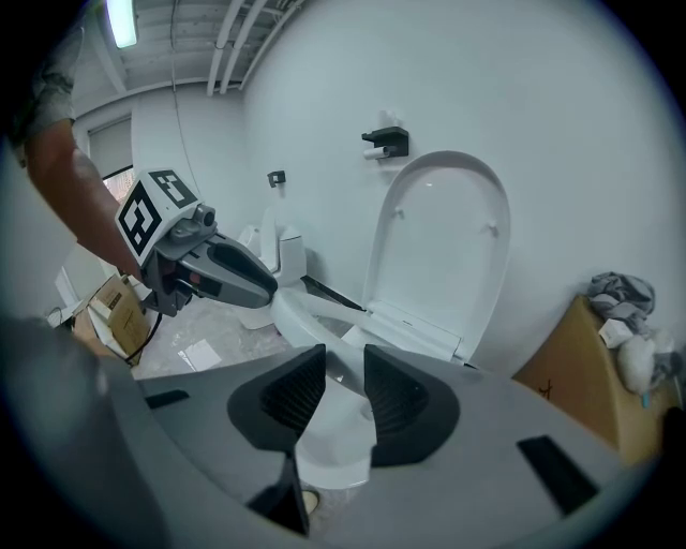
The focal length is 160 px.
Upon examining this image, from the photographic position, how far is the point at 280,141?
1.180 metres

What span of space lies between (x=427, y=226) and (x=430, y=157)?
0.194 metres

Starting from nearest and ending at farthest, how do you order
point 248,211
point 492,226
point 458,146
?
point 492,226, point 458,146, point 248,211

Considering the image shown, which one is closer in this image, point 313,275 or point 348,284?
point 348,284

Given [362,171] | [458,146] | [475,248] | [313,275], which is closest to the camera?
[475,248]

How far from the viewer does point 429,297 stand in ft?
1.552

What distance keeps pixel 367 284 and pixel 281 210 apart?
1412mm

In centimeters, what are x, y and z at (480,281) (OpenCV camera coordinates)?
(35.5, 3.7, 35.7)

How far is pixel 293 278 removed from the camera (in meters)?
1.190

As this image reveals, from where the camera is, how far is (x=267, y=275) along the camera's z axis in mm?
206

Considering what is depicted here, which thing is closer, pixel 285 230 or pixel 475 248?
pixel 475 248

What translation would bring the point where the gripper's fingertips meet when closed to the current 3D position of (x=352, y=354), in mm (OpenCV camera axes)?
(12, 15, 11)

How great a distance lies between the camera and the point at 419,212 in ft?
1.441

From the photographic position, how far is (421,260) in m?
0.467

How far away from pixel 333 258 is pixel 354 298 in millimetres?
340

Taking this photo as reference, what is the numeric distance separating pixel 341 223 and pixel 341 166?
0.346 meters

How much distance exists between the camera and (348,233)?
3.309 ft

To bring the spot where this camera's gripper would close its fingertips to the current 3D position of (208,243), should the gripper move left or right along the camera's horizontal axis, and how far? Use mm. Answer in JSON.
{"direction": "left", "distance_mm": 162}

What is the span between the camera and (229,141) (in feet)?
5.306

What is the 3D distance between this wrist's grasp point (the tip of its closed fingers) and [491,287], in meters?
0.427

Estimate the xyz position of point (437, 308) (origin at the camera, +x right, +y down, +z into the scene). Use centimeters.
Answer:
(28.5, 12.7, 45.9)

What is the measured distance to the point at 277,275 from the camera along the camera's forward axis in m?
1.096

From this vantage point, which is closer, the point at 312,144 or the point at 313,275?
the point at 312,144

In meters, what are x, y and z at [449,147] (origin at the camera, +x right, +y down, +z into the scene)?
(0.377, -0.438, 0.453)

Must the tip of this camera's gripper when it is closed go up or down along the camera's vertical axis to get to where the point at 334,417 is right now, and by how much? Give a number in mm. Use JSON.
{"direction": "down", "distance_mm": 517}

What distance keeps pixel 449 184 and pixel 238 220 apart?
2.540 m

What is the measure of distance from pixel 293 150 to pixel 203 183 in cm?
155.7
